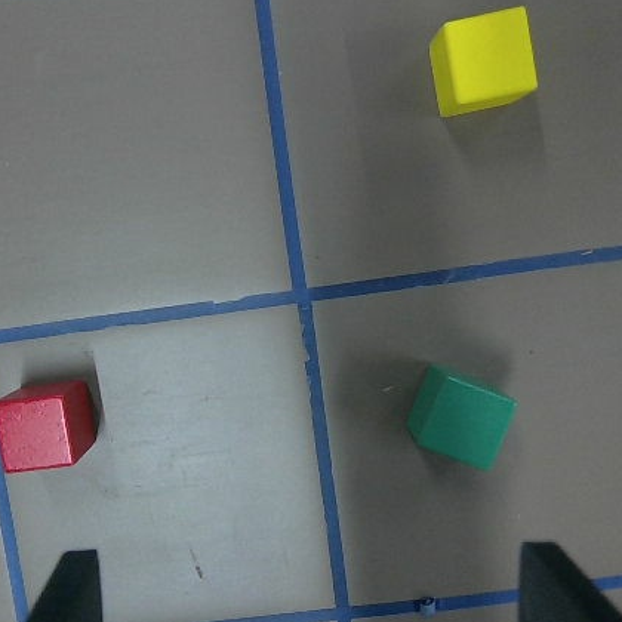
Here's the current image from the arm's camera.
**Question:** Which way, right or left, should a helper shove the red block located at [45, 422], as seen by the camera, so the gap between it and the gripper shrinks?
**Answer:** Right

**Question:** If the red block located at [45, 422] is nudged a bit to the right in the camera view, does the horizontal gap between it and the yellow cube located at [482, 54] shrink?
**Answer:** Yes

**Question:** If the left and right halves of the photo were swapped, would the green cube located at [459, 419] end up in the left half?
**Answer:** Yes

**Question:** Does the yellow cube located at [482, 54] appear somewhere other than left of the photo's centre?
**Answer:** Yes

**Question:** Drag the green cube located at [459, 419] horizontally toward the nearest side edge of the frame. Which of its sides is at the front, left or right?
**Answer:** Right

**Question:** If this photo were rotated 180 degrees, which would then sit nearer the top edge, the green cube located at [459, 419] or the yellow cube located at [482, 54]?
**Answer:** The green cube

